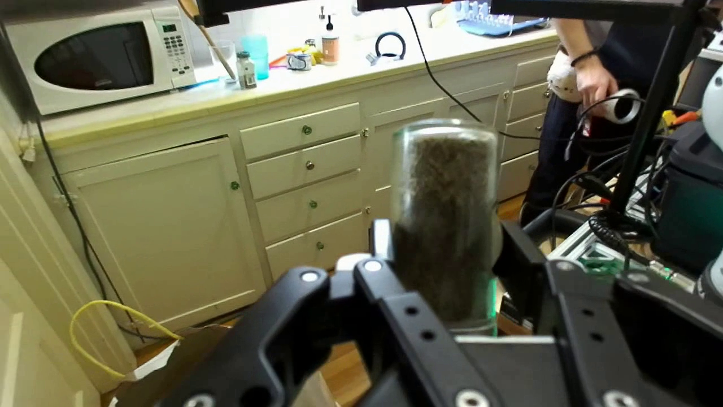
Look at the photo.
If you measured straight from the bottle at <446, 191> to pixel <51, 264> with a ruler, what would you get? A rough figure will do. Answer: 5 feet
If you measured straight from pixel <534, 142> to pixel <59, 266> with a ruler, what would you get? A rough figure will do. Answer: 7 feet
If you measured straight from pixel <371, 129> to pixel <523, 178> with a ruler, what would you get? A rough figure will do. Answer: 3 feet
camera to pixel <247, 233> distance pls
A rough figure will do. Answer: 5 feet
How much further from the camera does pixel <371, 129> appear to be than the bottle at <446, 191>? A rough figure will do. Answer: 5 feet
